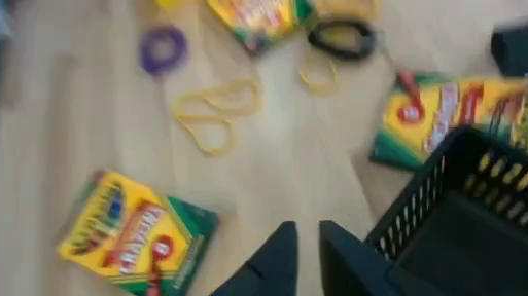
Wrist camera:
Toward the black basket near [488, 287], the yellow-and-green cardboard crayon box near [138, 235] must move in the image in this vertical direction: down.
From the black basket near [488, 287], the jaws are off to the left as seen in the photo.
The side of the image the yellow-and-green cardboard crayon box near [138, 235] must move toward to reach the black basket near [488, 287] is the right.
